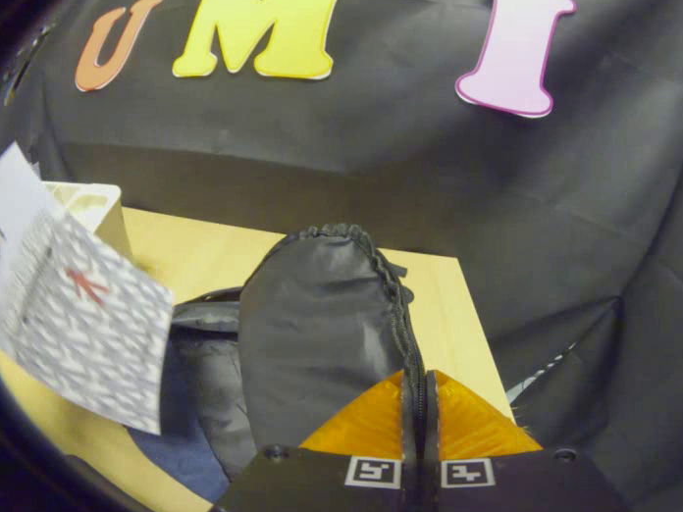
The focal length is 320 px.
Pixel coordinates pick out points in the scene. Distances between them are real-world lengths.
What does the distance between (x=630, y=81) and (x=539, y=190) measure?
1.083 feet

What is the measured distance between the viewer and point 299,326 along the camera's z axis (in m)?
0.17

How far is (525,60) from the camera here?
1.221ft

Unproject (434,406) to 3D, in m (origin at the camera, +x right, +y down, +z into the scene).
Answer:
(0.031, 0.063, 0.103)

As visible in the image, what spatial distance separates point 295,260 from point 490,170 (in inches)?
18.89

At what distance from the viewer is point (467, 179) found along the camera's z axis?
0.55m

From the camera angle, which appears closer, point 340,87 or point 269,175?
point 340,87

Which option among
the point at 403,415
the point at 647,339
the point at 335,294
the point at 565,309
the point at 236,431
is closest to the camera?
the point at 403,415

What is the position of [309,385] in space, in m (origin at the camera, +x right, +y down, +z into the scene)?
(-0.019, 0.074, 0.153)

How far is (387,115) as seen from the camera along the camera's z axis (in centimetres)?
50.3

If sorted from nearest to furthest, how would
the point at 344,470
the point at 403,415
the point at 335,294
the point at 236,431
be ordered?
the point at 344,470 → the point at 403,415 → the point at 335,294 → the point at 236,431

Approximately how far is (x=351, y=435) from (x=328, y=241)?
0.13 meters

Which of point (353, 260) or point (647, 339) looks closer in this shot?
point (353, 260)

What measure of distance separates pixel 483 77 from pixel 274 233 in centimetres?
55.4

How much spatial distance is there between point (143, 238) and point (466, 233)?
2.398 ft

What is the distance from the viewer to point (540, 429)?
73.3 cm

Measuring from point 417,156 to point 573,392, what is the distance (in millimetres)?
808

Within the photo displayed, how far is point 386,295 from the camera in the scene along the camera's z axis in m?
0.17

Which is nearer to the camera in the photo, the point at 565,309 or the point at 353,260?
the point at 353,260

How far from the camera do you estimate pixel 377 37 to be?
42.4 centimetres

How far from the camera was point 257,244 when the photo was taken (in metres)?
0.69

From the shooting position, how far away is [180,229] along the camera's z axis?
705 mm

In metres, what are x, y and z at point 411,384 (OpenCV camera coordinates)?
(0.027, 0.059, 0.121)
